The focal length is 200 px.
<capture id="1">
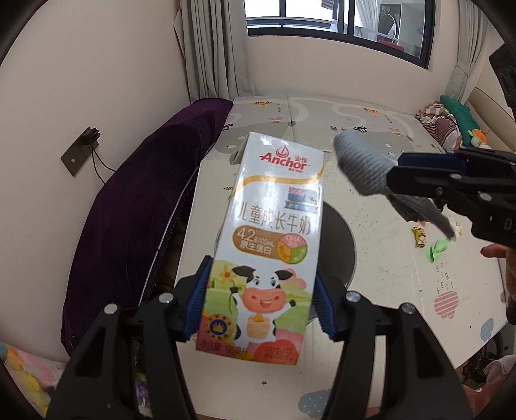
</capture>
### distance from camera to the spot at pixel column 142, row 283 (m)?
0.469 m

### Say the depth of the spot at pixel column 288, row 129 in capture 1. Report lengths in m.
0.962 m

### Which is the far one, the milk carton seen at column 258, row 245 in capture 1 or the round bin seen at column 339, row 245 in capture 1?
The round bin

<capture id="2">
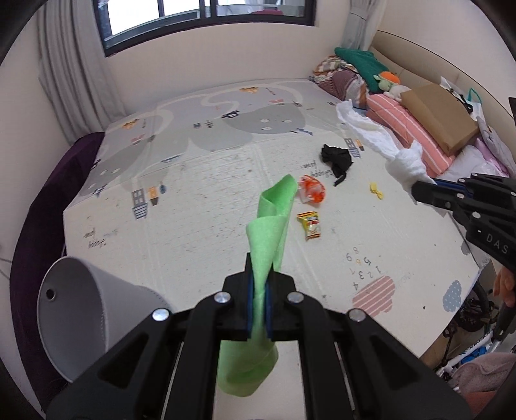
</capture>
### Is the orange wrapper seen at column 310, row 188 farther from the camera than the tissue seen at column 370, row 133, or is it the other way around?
The orange wrapper

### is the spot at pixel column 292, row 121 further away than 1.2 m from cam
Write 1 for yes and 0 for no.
0

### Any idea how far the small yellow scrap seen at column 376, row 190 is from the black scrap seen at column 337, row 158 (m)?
0.195 m

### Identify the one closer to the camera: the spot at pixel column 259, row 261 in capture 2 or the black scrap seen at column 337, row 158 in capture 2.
The spot at pixel column 259, row 261 in capture 2

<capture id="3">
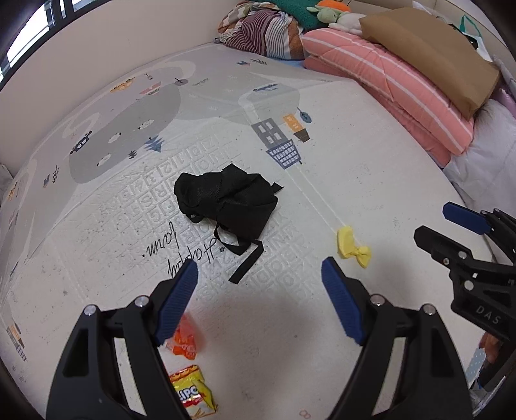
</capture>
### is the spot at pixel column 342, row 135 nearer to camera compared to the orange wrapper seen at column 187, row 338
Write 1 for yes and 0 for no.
0

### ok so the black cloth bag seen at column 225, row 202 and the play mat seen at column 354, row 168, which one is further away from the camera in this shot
The play mat

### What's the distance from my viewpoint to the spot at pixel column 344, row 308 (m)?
0.080 m

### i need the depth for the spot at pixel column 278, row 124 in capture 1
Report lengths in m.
1.004 m

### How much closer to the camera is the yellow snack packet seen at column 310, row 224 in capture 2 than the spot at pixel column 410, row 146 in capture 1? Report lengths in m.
0.346 m

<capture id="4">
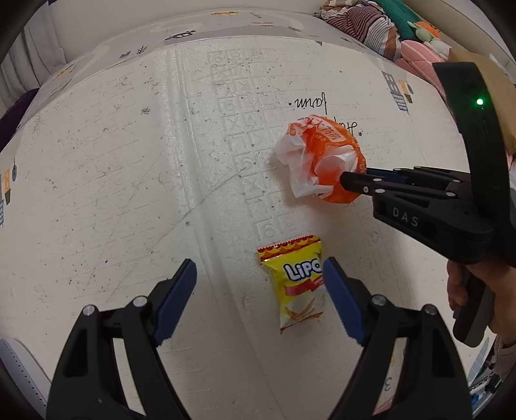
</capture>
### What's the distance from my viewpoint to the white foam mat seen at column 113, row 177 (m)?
0.180 m

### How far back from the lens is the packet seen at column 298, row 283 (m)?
0.164 m

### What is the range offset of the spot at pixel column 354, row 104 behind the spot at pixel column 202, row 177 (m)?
0.055 m

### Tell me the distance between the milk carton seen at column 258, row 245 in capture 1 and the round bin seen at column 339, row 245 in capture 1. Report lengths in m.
0.261 m

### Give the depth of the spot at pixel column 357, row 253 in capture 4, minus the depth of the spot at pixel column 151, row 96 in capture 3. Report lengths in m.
-0.286 m

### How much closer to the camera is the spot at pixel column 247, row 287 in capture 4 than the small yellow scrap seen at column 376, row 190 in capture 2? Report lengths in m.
0.472 m

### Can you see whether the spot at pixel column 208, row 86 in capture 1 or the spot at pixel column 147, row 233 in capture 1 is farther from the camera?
The spot at pixel column 208, row 86 in capture 1

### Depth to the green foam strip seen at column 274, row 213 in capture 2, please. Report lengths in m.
0.128 m

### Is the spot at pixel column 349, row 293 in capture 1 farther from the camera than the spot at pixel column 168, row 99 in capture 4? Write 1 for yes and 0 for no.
0

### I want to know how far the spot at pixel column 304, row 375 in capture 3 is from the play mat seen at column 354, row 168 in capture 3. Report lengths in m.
0.350 m

